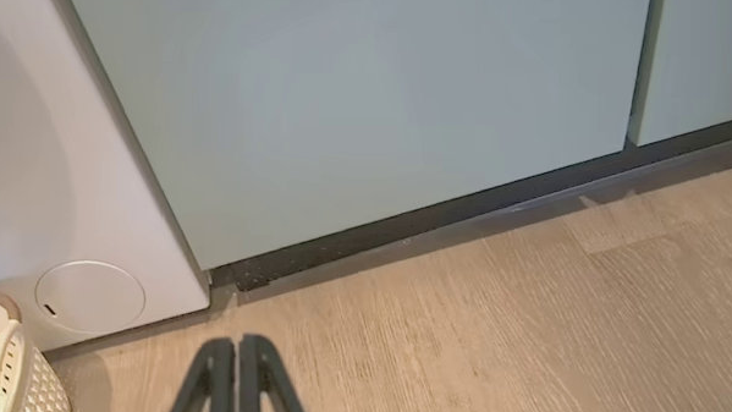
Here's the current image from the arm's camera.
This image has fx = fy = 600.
The camera sees the point at <121, 210> at a depth of 49.9 centimeters.
The depth at the point at <728, 29> is 54.9 centimeters.
Of the point at <548, 44> and the point at <152, 31>, the lower depth value goes to the point at <152, 31>.
Seen from the camera, the point at <119, 358> lies at a depth of 60.2 centimeters.
Relative to the camera, the point at <640, 384> sits at a depth of 52.2 centimeters.
